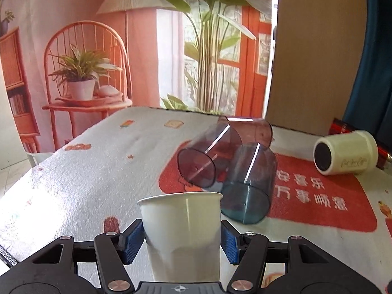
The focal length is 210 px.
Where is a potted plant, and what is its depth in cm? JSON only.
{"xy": [80, 74], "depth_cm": 67.6}
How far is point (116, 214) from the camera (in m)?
0.251
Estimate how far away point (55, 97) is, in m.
0.746
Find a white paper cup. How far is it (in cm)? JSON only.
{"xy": [182, 231], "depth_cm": 11.9}
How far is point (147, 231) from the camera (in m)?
0.128
